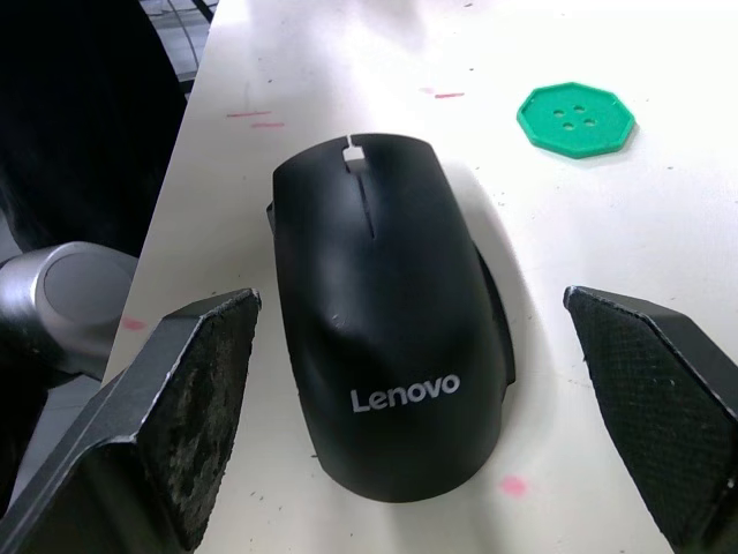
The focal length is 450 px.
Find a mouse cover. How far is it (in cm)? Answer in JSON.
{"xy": [386, 300], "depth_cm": 11.7}
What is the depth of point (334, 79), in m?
0.23
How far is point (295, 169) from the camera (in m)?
0.15
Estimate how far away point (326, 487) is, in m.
0.12
